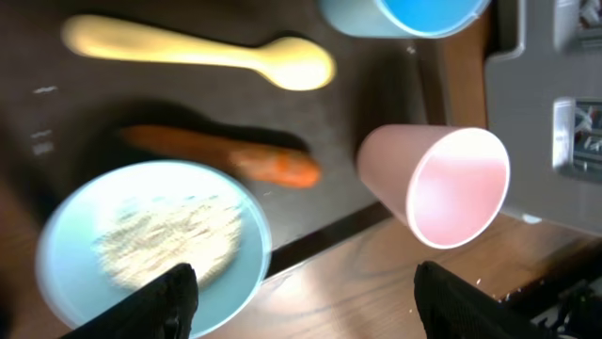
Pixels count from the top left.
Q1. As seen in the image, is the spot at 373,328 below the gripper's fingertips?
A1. Yes.

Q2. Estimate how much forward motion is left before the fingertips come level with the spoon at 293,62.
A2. About 0.148 m.

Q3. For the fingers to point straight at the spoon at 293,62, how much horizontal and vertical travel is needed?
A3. 0.006 m to the left / 0.046 m up.

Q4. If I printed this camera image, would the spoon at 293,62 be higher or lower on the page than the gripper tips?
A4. Higher.

